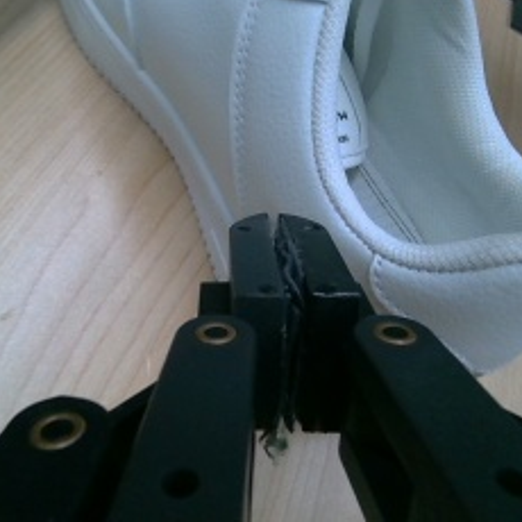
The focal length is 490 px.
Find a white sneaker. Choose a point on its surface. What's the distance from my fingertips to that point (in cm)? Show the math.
Where the fingertips would meet: at (268, 258), depth ≈ 11.2 cm
White sneaker: at (366, 148), depth ≈ 19.2 cm
Ahead = object depth − fingertip depth = 19.2 − 11.2 = 8.0 cm
Right of the fingertips ≈ 4.5 cm
Down from the fingertips ≈ -4.1 cm
Straight-line distance = √(ahead² + right² + down²) = √(8.0² + 4.5² + (-4.1)²) = 10.1 cm
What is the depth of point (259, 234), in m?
0.10
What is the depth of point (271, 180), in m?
0.15
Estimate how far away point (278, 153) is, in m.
0.14
